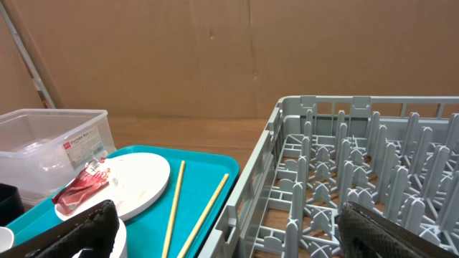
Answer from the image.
Measured only along the gripper's pointing direction, how far away from the fingertips is the teal tray at x=208, y=165 (cm)? Tell me briefly.
31.0 centimeters from the fingertips.
distance left right from fingers to the plate at x=140, y=168 (cm)? Tell me briefly.
Best guess: 17.2 centimeters left.
How long is a straight line from the fingertips to the red wrapper at x=90, y=182 (cm)? Tell me briefly.
approx 39.9 centimeters
how far forward along the approach axis is the plate at x=140, y=168 relative to the finger tips
Give it in cm. Tell me briefly.
31.0 centimeters along the approach axis.
From the wrist camera view, is the teal tray at x=208, y=165 on the gripper's left side? Yes or no?
Yes.
